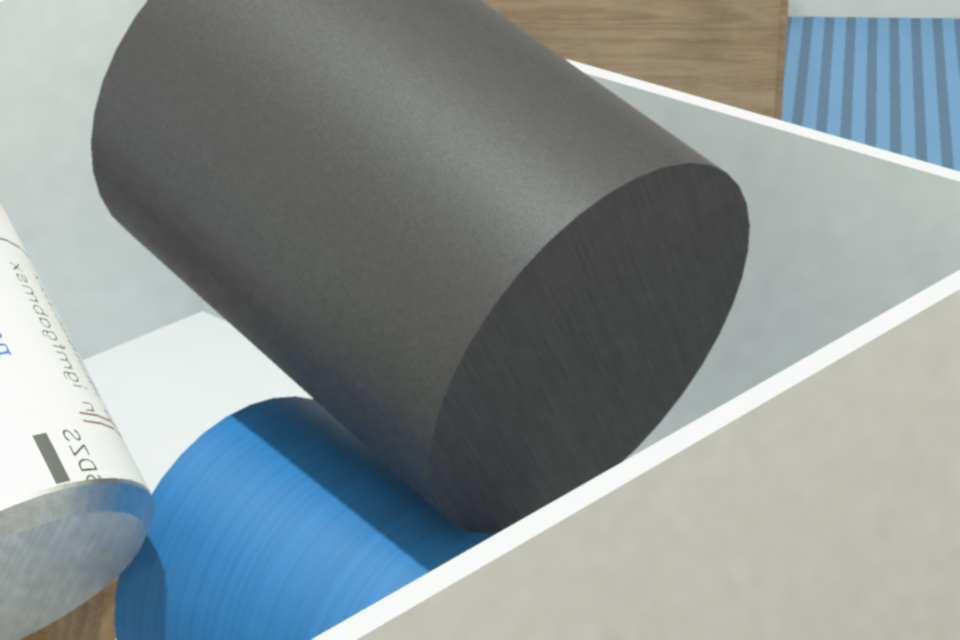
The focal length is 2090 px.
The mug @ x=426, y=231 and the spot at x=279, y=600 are 8 centimetres apart.
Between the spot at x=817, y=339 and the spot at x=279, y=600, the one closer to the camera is the spot at x=279, y=600.
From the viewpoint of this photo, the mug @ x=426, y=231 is 38 centimetres away.
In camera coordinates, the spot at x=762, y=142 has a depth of 49 centimetres.
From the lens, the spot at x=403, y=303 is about 38 centimetres away.
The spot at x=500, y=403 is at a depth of 40 centimetres.
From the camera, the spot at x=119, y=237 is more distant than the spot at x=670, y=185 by 24 centimetres.
